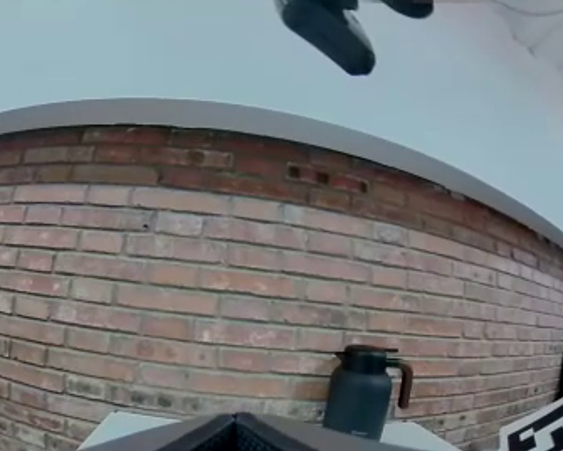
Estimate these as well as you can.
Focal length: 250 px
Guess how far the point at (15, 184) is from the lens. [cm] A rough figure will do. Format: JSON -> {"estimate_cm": 48}
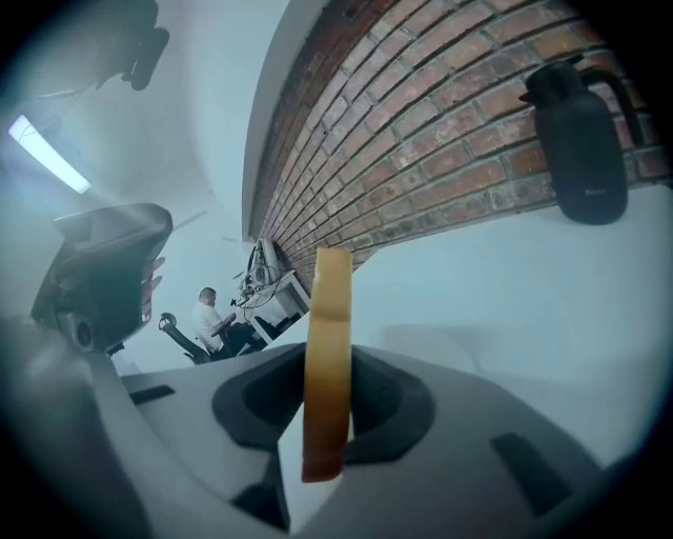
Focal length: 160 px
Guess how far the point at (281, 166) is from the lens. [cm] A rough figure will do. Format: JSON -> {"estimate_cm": 70}
